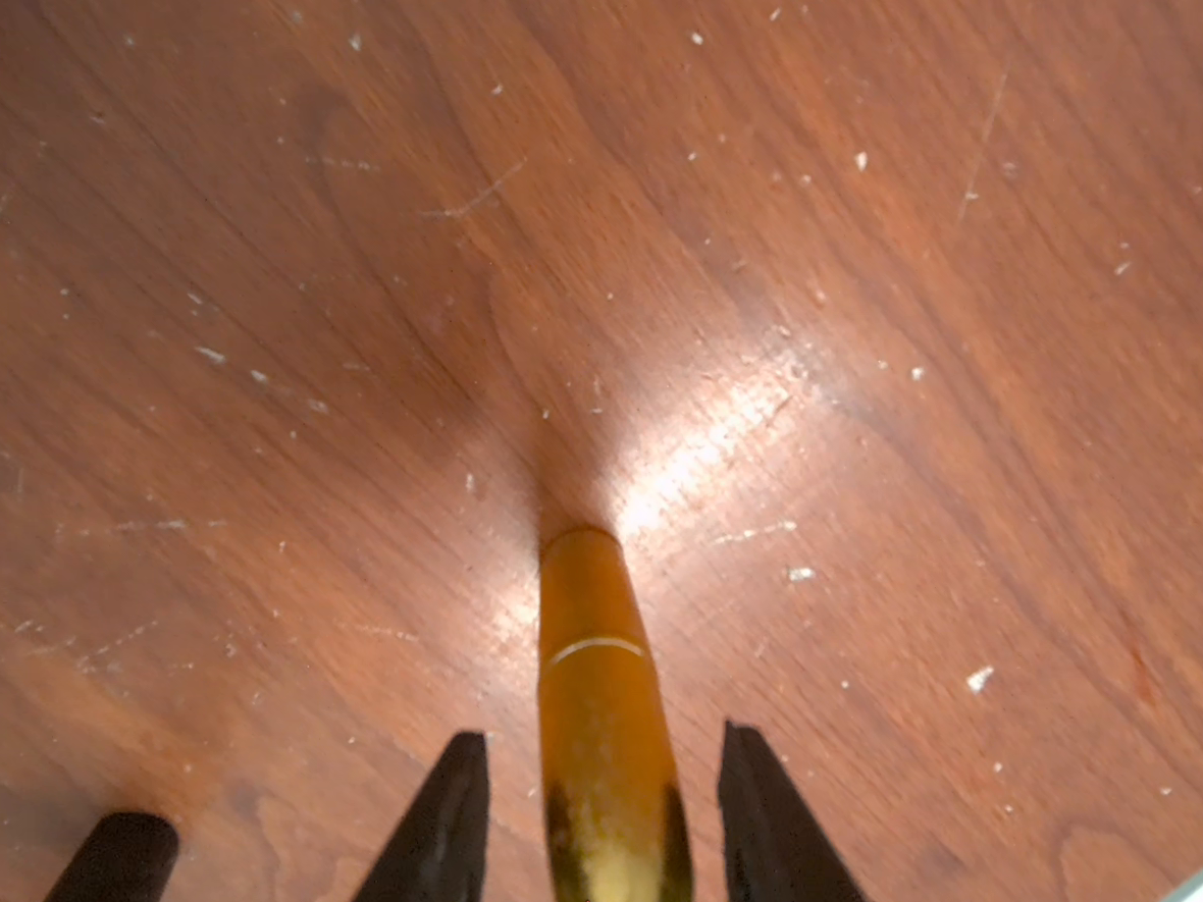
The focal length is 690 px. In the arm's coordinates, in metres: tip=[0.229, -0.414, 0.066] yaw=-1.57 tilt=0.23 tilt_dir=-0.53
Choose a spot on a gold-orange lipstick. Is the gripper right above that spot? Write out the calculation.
Gold-orange lipstick: pixel (597, 687)
Going straight down, the gripper lands at: (613, 752)
Offset right in the image: about -0.002 m
Offset up in the image: about 0.005 m
Image right, in the arm's axes = (cos(yaw), sin(yaw)) = (cos(-1.57), sin(-1.57)) = (0.001, -1.000)
Image up, in the arm's axes = (-sin(yaw), cos(yaw)) = (1.000, 0.001)
Move = offset right * image right + offset up * image up = -0.002 * (0.001, -1.000) + 0.005 * (1.000, 0.001) = (0.005, 0.002) m
Target = tip + move = (0.229, -0.414) + (0.005, 0.002) = (0.234, -0.412) m
Length of the move = sqrt(0.005^2 + 0.002^2) = 0.005 m
Lined up (within 0.02 m)? 0.005 < 0.02, so yes
